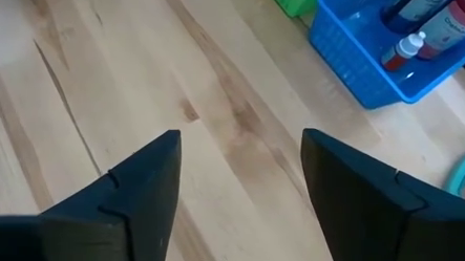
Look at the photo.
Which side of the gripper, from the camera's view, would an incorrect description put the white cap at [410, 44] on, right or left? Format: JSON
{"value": "left"}
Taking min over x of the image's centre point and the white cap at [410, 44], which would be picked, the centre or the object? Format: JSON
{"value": "the centre"}
